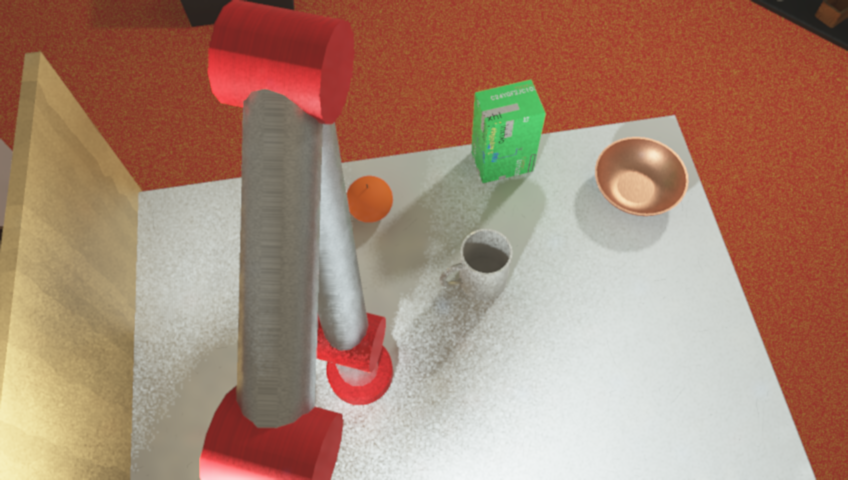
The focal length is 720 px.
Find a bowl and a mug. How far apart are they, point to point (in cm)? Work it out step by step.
Bowl: pixel (641, 176), depth ≈ 122.9 cm
Mug: pixel (483, 259), depth ≈ 116.5 cm
Difference across the image ≈ 30.8 cm
Depth difference = 122.9 - 116.5 = 6.4 cm
Distance = √(difference across the image² + depth difference²) = √(30.8² + 6.4²) = 31.5 cm
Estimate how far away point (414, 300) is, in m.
1.140
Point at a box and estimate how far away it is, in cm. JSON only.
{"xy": [506, 130], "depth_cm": 110.9}
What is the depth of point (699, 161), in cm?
217.1
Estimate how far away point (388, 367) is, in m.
1.056
